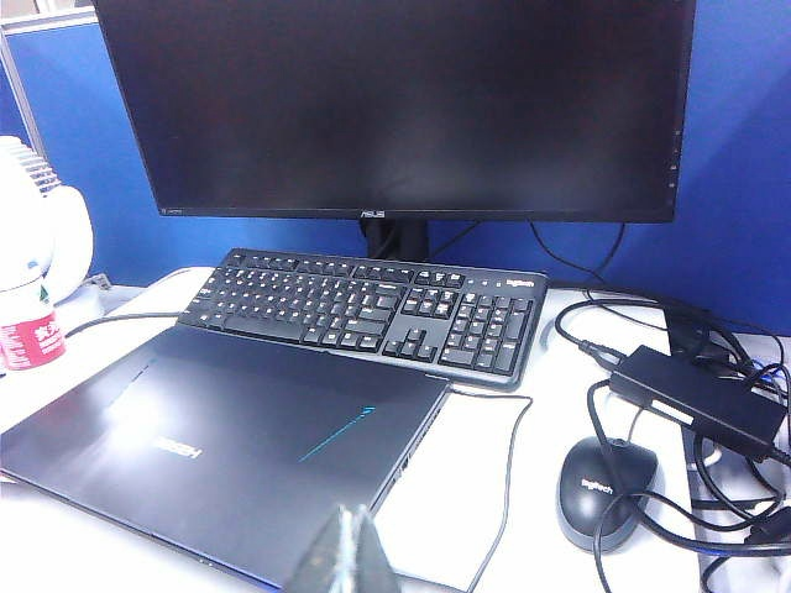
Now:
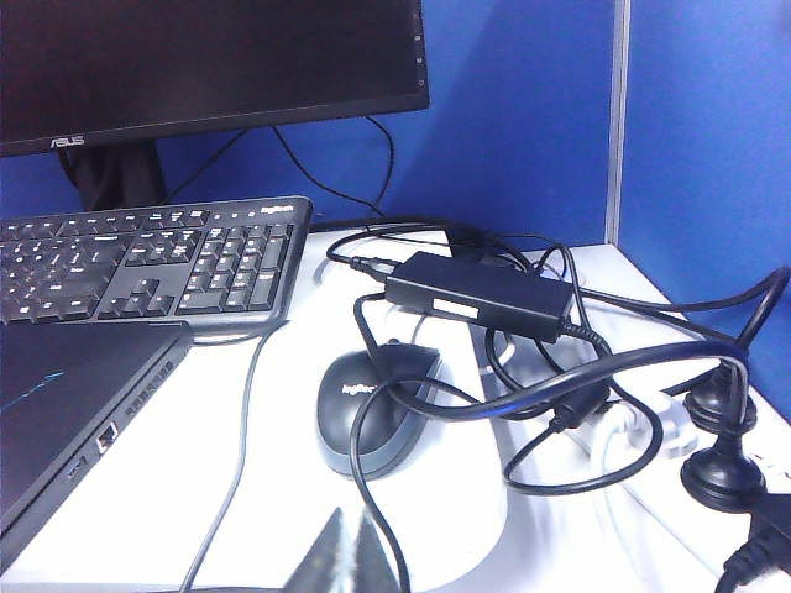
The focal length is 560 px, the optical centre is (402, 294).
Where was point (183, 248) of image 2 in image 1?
[445, 307]
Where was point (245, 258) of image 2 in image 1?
[492, 325]
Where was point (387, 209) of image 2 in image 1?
[608, 277]
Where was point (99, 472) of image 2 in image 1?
[400, 490]
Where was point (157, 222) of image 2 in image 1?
[425, 279]
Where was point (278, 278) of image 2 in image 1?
[518, 349]
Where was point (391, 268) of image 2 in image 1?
[616, 360]
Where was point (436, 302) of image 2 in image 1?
[655, 402]
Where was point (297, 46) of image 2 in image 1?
[564, 164]
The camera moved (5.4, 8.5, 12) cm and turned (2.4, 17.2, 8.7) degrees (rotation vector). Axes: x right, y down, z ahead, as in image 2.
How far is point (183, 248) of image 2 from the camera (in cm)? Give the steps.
In image 1: (445, 307)
Lens distortion: small
Corrected for the turn = (445, 307) rotated by (-2.4, -17.2, -8.7) degrees = (279, 337)
Parallax in x = 279 - 183 = 96 px
Pixels from centre = 279 - 402 = -123 px
Depth = (focal length * move right - pixels from centre * move ahead) / parallax = (560 * 5.4 - (-123) * 12) / 96 = (3024 - (-1476)) / 96 = 4500 / 96 = 46.9 cm
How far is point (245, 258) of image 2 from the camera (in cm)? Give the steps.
In image 1: (492, 325)
Lens distortion: small
Corrected for the turn = (492, 325) rotated by (-2.4, -17.2, -8.7) degrees = (329, 347)
Parallax in y = 347 - 258 = 89 px
Pixels from centre = 347 - 294 = 53 px
Depth = (focal length * move down - pixels from centre * move ahead) / parallax = (560 * 8.5 - 53 * 12) / 89 = (4760 - 636) / 89 = 4124 / 89 = 46.3 cm
